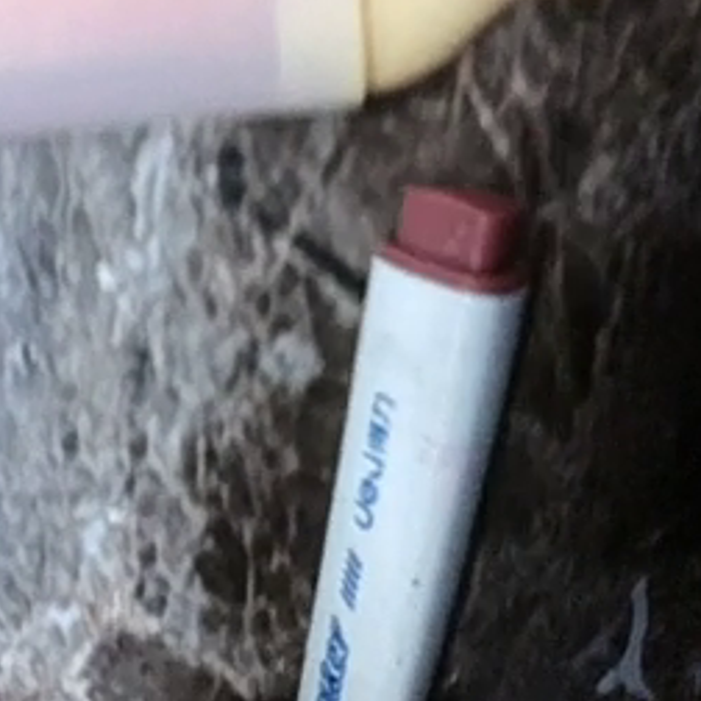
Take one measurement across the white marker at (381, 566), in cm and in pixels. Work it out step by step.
Physical size ≈ 1.2 cm
Edges: (322, 557), (459, 580)
Apparent size = √((459 - 322)² + (580 - 557)²) = 139 px
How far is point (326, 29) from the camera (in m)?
0.065
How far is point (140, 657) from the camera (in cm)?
9.1
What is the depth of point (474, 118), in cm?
8.1
